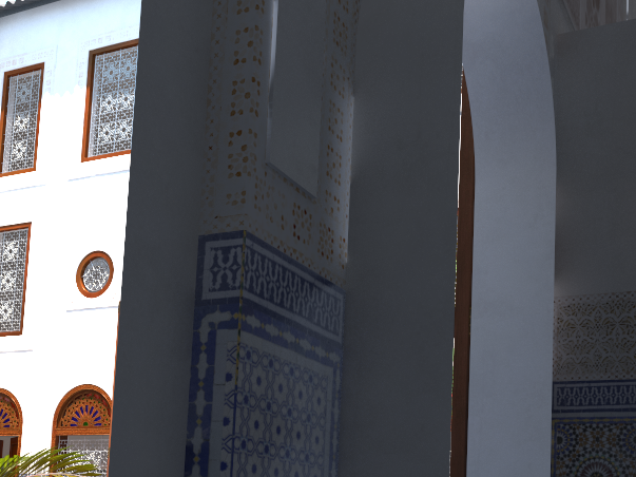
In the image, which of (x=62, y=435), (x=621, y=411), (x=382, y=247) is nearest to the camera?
(x=382, y=247)

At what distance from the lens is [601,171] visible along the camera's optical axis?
2.88 meters

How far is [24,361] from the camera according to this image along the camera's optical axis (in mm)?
7583

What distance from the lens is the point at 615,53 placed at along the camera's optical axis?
9.76ft

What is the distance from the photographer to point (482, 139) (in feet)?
7.06

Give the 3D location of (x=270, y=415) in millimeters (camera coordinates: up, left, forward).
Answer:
(-233, 64, 1218)

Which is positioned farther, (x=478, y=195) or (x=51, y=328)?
(x=51, y=328)

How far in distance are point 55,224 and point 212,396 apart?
7000 millimetres

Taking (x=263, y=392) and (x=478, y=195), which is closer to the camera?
(x=263, y=392)

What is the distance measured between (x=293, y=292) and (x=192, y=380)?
0.69 ft

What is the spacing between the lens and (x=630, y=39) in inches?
117

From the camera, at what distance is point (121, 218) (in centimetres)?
753

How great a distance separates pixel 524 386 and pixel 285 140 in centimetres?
90

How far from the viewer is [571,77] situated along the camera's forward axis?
3.02 m

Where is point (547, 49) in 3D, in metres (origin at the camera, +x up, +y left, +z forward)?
(0.54, -0.68, 2.91)

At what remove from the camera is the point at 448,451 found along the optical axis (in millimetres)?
1315

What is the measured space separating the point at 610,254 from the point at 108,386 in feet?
16.8

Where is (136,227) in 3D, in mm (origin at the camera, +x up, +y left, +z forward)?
(12, 216, 1127)

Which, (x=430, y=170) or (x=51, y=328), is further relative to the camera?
(x=51, y=328)

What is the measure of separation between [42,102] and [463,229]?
6.58 meters

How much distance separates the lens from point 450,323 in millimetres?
1376

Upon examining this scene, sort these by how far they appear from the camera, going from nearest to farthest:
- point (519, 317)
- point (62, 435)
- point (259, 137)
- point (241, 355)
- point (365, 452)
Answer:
1. point (241, 355)
2. point (259, 137)
3. point (365, 452)
4. point (519, 317)
5. point (62, 435)

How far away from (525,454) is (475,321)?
32cm
